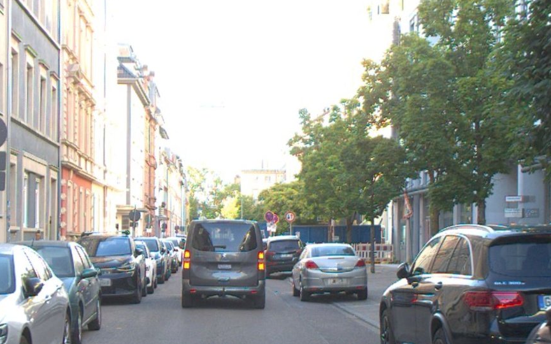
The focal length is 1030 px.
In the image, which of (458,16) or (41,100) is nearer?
(458,16)

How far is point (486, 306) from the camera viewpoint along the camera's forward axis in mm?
9005

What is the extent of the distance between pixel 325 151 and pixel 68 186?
14647mm

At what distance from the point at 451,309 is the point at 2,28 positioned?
22453 mm

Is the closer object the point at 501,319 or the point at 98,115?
the point at 501,319

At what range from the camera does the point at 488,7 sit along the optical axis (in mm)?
24214

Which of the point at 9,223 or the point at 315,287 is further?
the point at 9,223

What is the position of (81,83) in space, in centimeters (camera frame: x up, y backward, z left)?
(359, -4358, 823)

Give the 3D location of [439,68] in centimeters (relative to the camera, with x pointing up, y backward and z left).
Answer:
(227, -2420, -380)

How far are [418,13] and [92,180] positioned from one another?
2916 centimetres

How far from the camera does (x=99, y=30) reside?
54.8m

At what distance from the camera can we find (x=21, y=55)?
1295 inches

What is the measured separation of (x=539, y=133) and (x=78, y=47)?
3485 centimetres

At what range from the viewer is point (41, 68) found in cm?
3630

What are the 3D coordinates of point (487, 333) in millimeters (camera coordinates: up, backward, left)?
(-1332, -8894, -1832)

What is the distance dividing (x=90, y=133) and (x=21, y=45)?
18581 millimetres

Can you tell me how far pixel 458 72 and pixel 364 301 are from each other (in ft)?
19.1

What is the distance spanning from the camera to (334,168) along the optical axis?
49721 mm

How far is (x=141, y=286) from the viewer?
972 inches

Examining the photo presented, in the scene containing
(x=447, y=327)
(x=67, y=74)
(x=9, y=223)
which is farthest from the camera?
(x=67, y=74)

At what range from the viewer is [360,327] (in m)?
18.3

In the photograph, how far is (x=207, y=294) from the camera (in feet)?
70.7

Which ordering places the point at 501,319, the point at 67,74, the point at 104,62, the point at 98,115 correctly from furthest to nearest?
1. the point at 104,62
2. the point at 98,115
3. the point at 67,74
4. the point at 501,319
